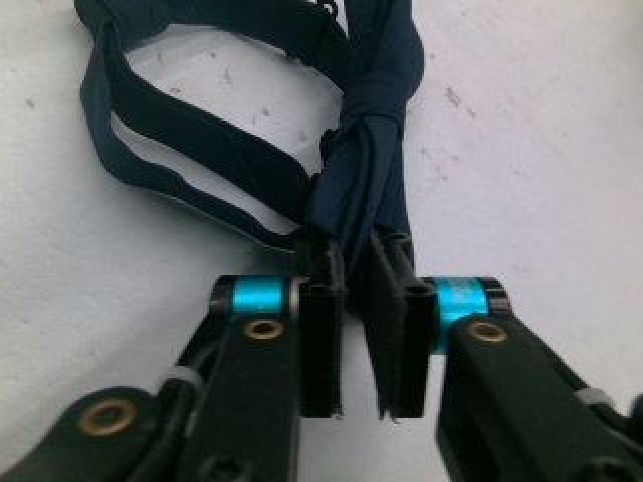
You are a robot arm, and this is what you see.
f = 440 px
[request] The spot at pixel 69,31 and the spot at pixel 579,250: which of them is farther from the lens?
[reply] spot at pixel 579,250
[request] How far is the spot at pixel 485,344 from where the picture was taken? (in millimetres) Roughly is fine.
[reply] 69
[request] How far from the camera would you say the spot at pixel 43,113 is? (in millimetres) Roughly is fine.
[reply] 109
[request] Is the spot at pixel 615,276 more in the foreground than the spot at pixel 75,272? Write 1 for yes and 0 for no.
[reply] 0
[request] For this image, is the spot at pixel 394,165 less than 65mm away from the camera? Write 1 for yes and 0 for no.
[reply] 0
[request] Can you estimate how far the spot at pixel 75,272 is from the spot at pixel 394,165? (in millimetres) Roughly is fine.
[reply] 83
